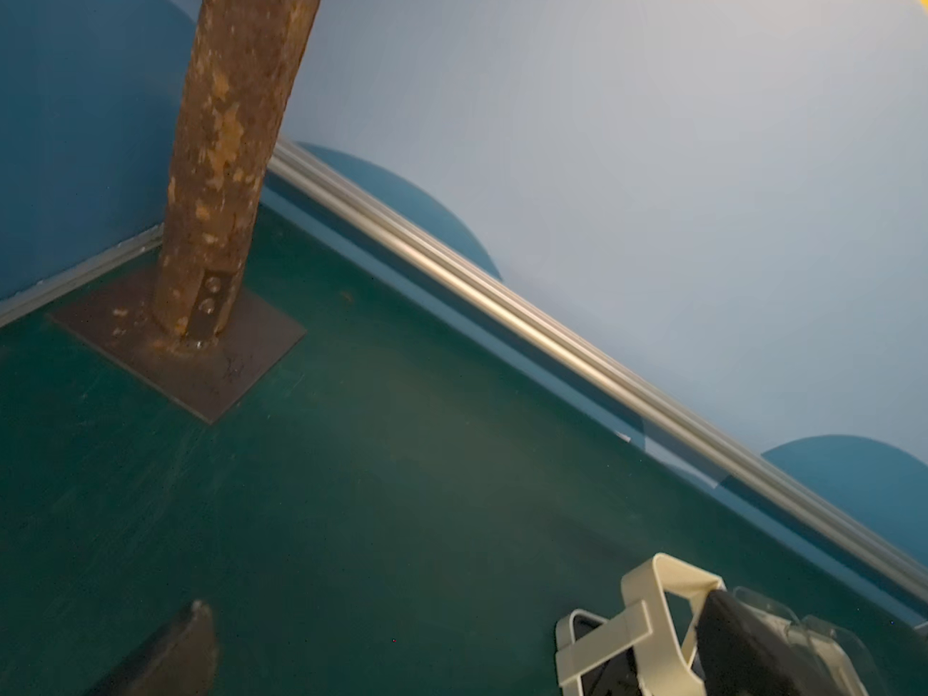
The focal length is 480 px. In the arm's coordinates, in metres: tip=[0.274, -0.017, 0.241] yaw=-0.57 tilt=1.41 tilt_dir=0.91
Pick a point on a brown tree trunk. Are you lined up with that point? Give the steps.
Brown tree trunk: at (240, 90)
Going straight down, the gripper lands: below the image
Offset right in the image ~ -0.119 m
Offset up in the image ~ 0.232 m
Image right, in the arm's axes = (cos(yaw), sin(yaw)) = (cos(-0.57), sin(-0.57)) = (0.842, -0.540)
Image up, in the arm's axes = (-sin(yaw), cos(yaw)) = (0.540, 0.842)
Move = offset right * image right + offset up * image up = -0.119 * (0.842, -0.540) + 0.232 * (0.540, 0.842) = (0.025, 0.260) m
New position = tip + move = (0.274, -0.017) + (0.025, 0.260) = (0.299, 0.243) m
Length of the move = sqrt(0.025**2 + 0.260**2) = 0.261 m
Lined up (within 0.02 m)? 0.261 >= 0.02, so no
